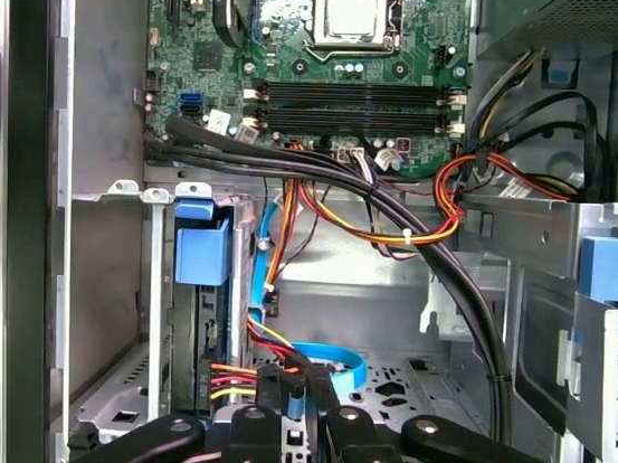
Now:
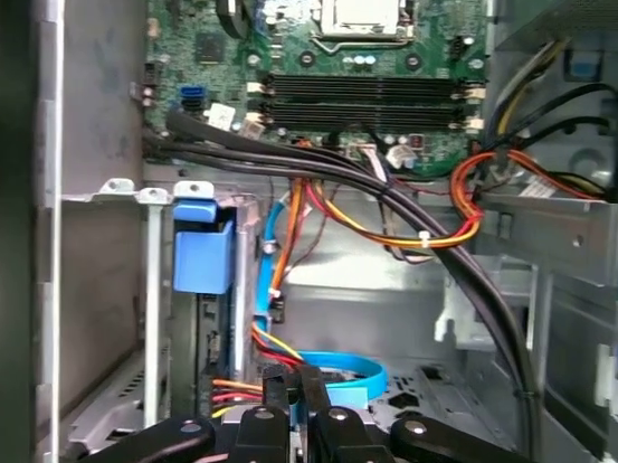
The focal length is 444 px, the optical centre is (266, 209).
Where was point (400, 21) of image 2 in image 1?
[387, 32]
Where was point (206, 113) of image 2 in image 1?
[205, 118]
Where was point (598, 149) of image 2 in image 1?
[574, 152]
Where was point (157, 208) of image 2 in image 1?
[159, 207]
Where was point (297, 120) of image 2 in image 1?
[290, 124]
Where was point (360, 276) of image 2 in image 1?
[350, 273]
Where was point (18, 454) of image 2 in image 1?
[33, 432]
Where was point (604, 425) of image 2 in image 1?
[565, 403]
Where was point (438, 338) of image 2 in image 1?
[423, 330]
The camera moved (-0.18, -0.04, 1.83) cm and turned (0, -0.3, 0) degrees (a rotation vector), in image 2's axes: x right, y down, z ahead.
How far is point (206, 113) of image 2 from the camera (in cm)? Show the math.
In image 1: (205, 118)
Lens distortion: small
Without the rotation = (205, 118) rotated by (0, 0.3, 0) degrees = (207, 118)
Shift in y = 118 − 113 = 5 px, too small to triangulate
Depth ≈ 31.8 cm
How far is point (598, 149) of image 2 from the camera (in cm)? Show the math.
In image 1: (574, 152)
Lens distortion: small
Without the rotation = (574, 152) rotated by (0, 0.3, 0) degrees = (577, 152)
Shift in x = 577 − 598 = -21 px
Pixels from centre = 577 − 266 = 311 px
Depth = (focal length × move right − pixels from centre × move ahead) ÷ shift = (444 × (-0.18) − 311 × 1.83) ÷ (-21) = (-79.92 − 569.13) ÷ (-21) = -649.05 ÷ (-21) = 30.9 cm
